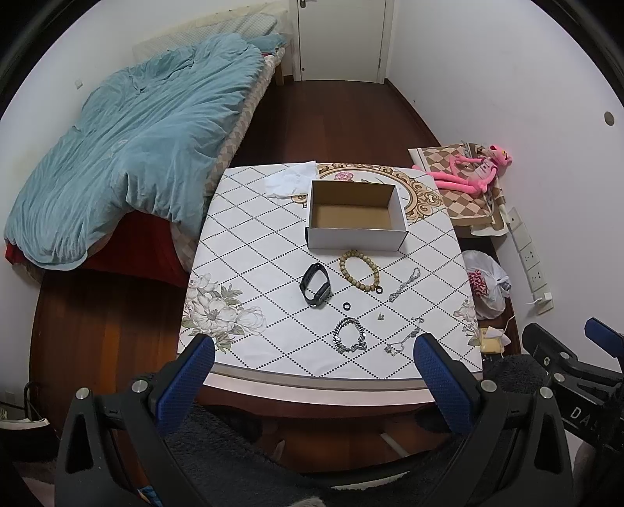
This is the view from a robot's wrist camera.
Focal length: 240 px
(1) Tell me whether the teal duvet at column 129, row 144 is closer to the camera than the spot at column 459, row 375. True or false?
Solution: false
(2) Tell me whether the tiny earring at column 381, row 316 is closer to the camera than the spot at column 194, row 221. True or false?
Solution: true
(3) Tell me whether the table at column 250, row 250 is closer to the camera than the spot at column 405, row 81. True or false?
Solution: true
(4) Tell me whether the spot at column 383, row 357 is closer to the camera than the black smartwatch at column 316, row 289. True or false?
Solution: true
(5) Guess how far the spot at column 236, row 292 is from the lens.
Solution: approximately 42.1cm
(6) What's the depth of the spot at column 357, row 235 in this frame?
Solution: approximately 41.3cm
